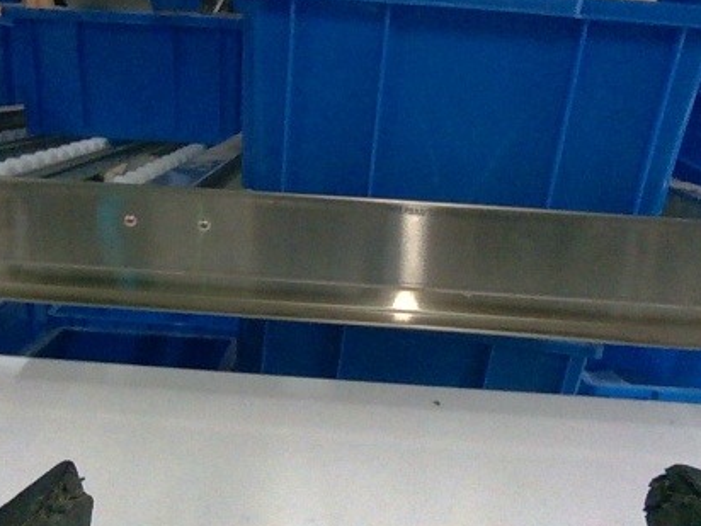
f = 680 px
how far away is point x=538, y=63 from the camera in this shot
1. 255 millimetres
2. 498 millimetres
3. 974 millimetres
2
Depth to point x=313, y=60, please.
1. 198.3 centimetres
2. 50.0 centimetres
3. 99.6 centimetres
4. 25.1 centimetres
2
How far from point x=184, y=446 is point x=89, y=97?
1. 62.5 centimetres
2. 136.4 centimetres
1
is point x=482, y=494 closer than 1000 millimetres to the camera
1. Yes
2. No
1
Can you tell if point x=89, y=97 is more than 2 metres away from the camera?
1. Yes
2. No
2
